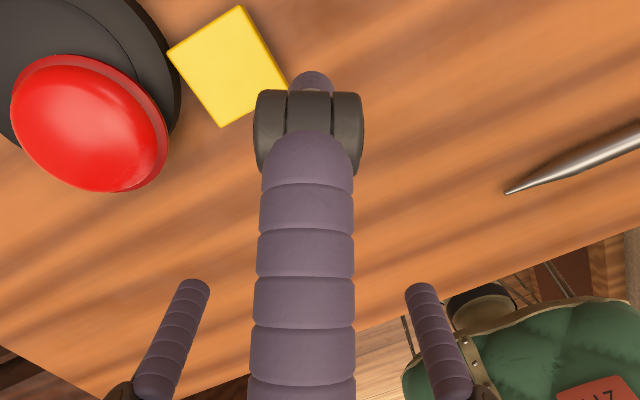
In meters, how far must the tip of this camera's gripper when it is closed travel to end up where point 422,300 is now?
0.054

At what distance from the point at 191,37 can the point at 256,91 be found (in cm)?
4.3

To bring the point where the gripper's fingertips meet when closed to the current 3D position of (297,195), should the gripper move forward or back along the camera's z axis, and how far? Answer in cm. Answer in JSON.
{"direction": "back", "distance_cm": 9.0}

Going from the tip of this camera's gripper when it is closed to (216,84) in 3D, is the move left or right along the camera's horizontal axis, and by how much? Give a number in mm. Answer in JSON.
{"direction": "left", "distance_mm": 55}

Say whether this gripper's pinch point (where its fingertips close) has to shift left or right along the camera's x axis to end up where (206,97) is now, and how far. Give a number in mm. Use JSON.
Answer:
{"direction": "left", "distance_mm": 62}

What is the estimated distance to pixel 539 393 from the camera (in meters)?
0.370

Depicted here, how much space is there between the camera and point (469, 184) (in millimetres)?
248

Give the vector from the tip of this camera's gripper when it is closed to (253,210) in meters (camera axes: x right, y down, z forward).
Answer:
(-0.047, -0.008, 0.119)

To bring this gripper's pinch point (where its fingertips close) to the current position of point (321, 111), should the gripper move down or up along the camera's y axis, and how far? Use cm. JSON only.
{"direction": "up", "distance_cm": 2.8}

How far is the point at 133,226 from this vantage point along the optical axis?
25.3cm

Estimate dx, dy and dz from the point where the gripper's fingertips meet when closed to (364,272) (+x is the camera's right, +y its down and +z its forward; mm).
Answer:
(44, 49, 159)

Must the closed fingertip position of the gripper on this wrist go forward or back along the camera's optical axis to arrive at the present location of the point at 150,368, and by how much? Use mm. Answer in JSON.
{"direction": "back", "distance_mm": 23}

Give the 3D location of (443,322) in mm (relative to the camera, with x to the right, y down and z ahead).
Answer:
(48, 48, 128)

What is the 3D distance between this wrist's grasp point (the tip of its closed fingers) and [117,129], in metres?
0.120

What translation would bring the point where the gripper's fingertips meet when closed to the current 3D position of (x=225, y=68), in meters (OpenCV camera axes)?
(-0.049, -0.090, 0.053)

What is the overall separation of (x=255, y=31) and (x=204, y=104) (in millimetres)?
51

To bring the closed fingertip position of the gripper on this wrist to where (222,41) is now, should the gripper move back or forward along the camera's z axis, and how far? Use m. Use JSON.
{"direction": "forward", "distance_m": 0.046}

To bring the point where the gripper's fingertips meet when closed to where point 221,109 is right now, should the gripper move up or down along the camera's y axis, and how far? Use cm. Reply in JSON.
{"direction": "up", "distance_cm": 7.0}

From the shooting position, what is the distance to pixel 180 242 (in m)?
0.264

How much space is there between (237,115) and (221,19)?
0.168 feet
